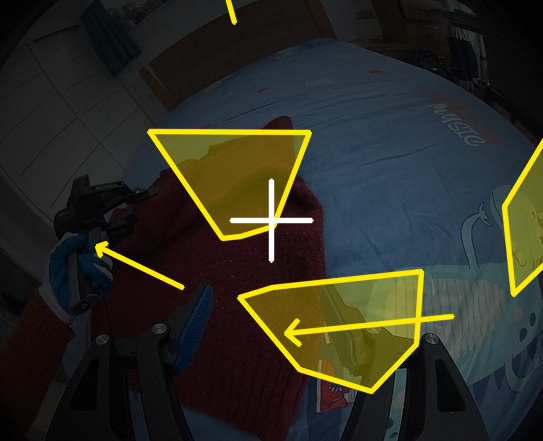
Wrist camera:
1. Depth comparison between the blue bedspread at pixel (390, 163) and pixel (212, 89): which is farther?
pixel (212, 89)
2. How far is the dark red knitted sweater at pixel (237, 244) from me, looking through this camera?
about 243 millimetres
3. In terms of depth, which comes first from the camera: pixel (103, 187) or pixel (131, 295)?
pixel (103, 187)
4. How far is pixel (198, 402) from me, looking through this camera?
about 164 millimetres
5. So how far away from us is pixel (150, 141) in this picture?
about 1014 millimetres
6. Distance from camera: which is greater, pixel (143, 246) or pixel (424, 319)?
pixel (143, 246)
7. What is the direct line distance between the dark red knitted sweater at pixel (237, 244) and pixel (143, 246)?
about 192 millimetres
